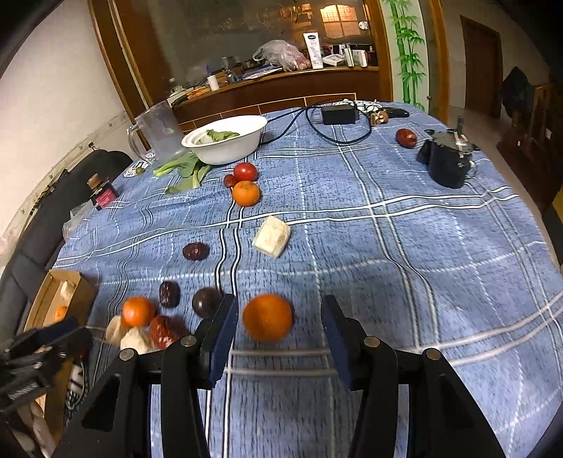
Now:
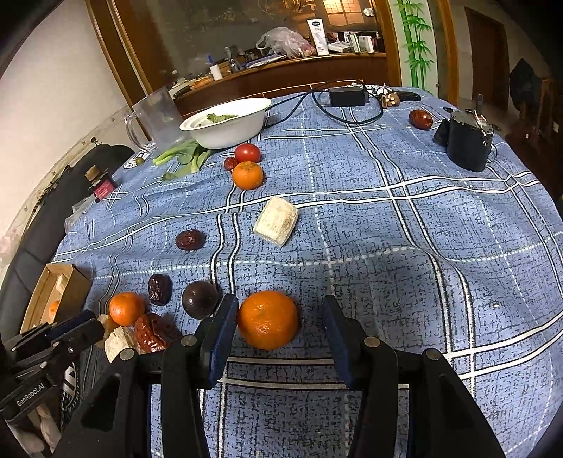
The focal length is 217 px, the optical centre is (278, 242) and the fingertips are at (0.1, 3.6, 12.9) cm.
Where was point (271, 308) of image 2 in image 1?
[268, 309]
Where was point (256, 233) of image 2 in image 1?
[254, 246]
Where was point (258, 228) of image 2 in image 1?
[257, 243]
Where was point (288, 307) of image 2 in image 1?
[282, 308]
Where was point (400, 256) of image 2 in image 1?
[375, 267]
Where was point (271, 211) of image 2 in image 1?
[267, 229]
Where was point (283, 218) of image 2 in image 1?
[277, 235]
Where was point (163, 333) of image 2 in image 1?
[176, 332]
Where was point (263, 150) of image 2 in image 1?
[259, 168]
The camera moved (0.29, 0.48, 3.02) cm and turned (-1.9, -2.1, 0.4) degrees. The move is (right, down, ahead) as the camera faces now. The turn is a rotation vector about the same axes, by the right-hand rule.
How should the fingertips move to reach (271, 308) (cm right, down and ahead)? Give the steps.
In image 1: (268, 309)
Lens distortion: small
Corrected for the turn = (268, 309) rotated by (1.9, 2.1, -0.4) degrees = (276, 301)
Shift in y = 301 − 308 = -7 px, too small to triangulate
Depth by eye ≈ 10.9 cm
Right of the camera = (x − centre x) × depth / focal length = (271 − 278) × 10.9 / 217 = -0.4 cm
Down from the camera = (y − centre y) × depth / focal length = (308 − 242) × 10.9 / 217 = 3.3 cm
Offset = (right, down, depth) − fingertips = (-0.4, 3.3, 10.9) − (0.1, 3.6, 12.9) = (-0.5, -0.3, -2.0) cm
Would closing now pinch that exact spot? yes
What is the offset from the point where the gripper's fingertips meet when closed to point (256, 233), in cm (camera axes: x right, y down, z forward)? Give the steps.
In image 1: (254, 246)
Lens distortion: small
Corrected for the turn = (254, 246) rotated by (1.9, 2.1, -0.4) degrees = (262, 239)
Shift in x = 262 − 256 = 6 px, too small to triangulate
Depth by eye ≈ 16.1 cm
Right of the camera = (x − centre x) × depth / focal length = (256 − 278) × 16.1 / 217 = -1.6 cm
Down from the camera = (y − centre y) × depth / focal length = (233 − 242) × 16.1 / 217 = -0.7 cm
Offset = (right, down, depth) − fingertips = (-1.6, -0.7, 16.1) − (0.1, 3.6, 12.9) = (-1.7, -4.3, 3.2) cm
Would closing now pinch that exact spot? no
